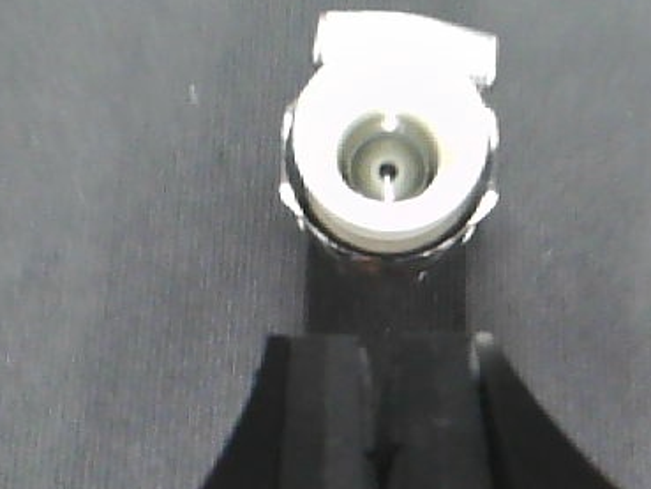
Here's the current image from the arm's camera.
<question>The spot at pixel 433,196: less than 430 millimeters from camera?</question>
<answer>Yes</answer>
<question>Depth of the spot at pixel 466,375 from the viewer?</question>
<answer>Depth: 99 millimeters.</answer>
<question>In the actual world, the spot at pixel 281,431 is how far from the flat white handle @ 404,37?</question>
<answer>Around 130 millimeters.</answer>
